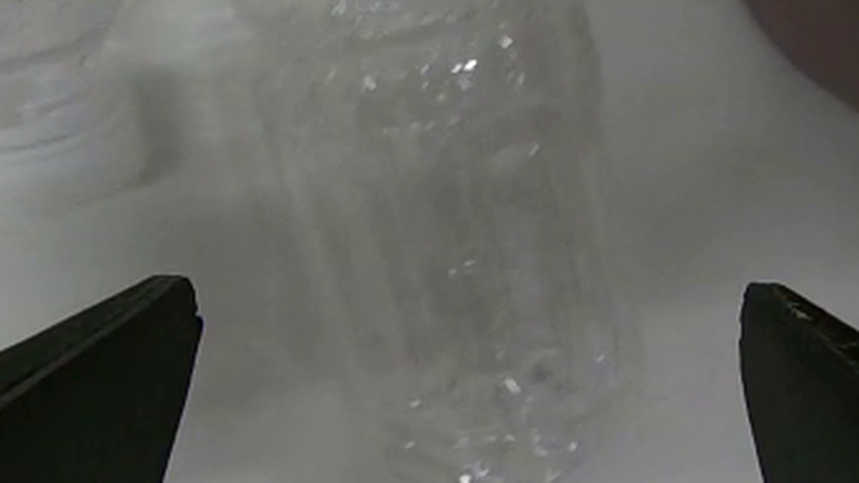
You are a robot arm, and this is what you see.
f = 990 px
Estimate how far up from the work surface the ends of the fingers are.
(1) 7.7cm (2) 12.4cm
(1) 7.7cm
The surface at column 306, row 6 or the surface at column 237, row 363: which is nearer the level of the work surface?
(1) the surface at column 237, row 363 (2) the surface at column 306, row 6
(1) the surface at column 237, row 363
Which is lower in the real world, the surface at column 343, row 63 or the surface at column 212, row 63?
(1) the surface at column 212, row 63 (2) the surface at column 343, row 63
(1) the surface at column 212, row 63
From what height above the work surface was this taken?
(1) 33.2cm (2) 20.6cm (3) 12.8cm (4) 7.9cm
(2) 20.6cm
